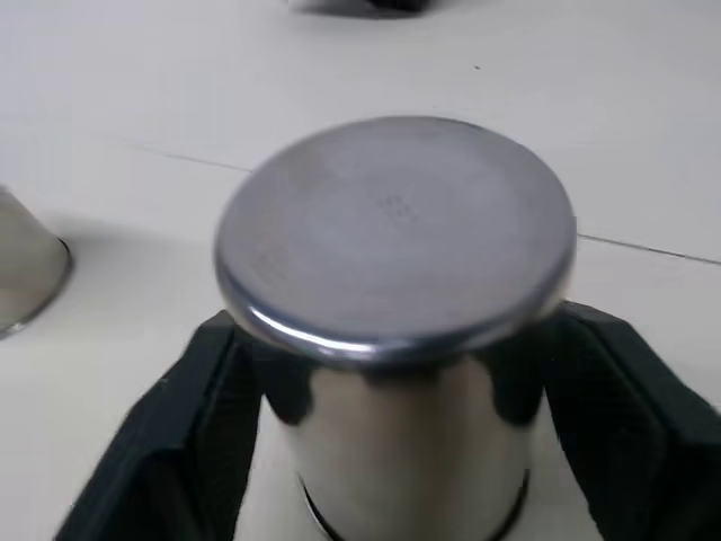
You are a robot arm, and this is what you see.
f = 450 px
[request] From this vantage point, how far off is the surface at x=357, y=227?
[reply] 69 mm.
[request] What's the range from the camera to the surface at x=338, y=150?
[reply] 81 mm.
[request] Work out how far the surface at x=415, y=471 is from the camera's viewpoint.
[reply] 69 mm.
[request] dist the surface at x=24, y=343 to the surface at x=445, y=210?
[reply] 164 mm.
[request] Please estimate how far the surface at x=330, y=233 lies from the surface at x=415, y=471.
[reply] 39 mm.
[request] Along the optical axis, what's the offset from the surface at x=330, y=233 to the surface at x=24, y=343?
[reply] 91 mm.
